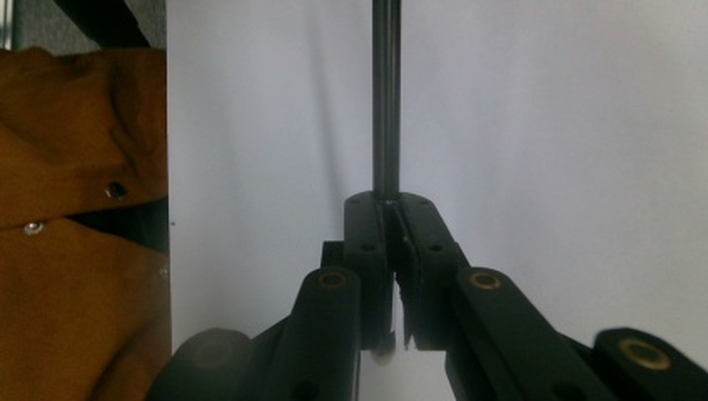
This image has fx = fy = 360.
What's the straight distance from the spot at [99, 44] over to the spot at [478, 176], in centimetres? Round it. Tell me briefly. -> 45 cm or so.
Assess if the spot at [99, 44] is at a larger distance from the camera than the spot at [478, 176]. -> yes
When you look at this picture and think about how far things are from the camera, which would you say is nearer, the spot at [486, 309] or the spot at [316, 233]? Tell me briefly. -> Should be the spot at [486, 309].
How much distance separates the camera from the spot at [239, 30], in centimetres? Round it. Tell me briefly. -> Depth: 21 cm.
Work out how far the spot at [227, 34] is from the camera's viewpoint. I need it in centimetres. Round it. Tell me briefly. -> Around 21 cm.
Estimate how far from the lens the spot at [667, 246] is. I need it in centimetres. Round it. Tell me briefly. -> Approximately 17 cm.
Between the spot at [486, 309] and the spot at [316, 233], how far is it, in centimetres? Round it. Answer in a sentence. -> I'd say 14 cm.
